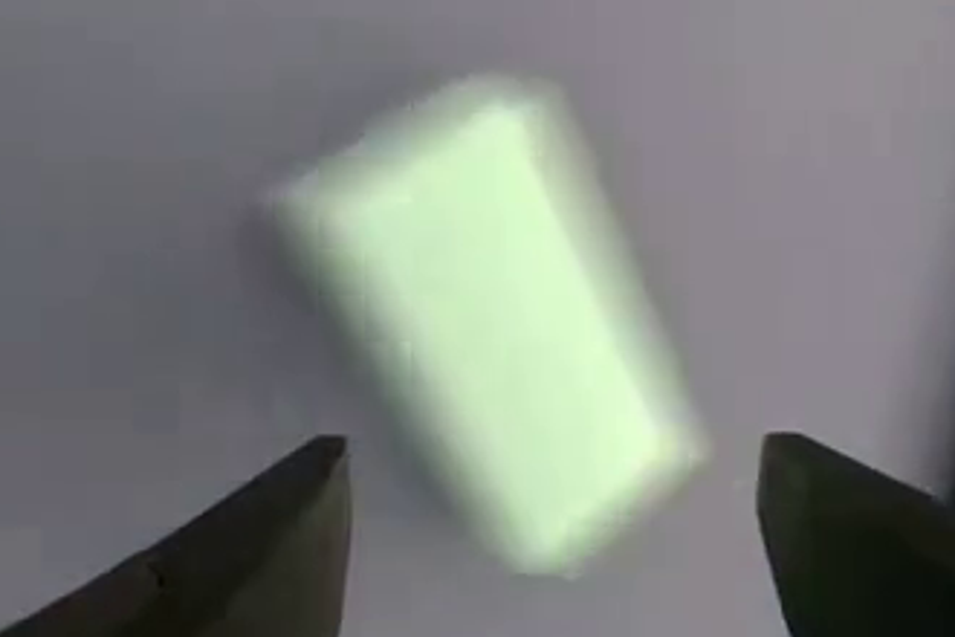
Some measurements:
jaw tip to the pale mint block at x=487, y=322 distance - 0.8 in.
